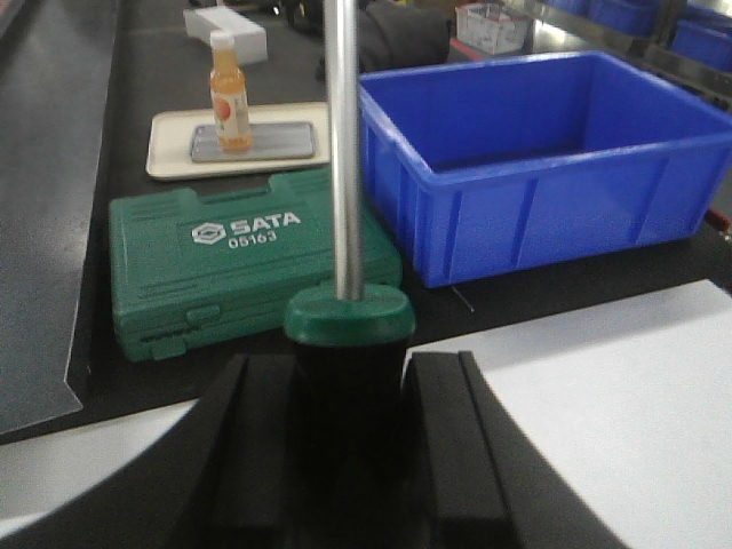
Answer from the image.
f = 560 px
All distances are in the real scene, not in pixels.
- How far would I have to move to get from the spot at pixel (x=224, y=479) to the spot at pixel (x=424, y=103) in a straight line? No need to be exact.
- Roughly 911mm.
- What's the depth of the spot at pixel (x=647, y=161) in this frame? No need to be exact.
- The depth is 716mm.
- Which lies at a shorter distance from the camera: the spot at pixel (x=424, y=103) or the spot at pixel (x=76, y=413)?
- That's the spot at pixel (x=76, y=413).
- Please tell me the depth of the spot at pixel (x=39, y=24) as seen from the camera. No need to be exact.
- 1609mm or so.
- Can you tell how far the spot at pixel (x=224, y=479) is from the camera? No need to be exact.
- Estimated at 81mm.
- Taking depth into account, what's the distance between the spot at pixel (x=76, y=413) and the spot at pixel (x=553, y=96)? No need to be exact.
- My estimate is 880mm.
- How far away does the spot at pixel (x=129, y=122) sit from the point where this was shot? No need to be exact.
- I'd estimate 1131mm.
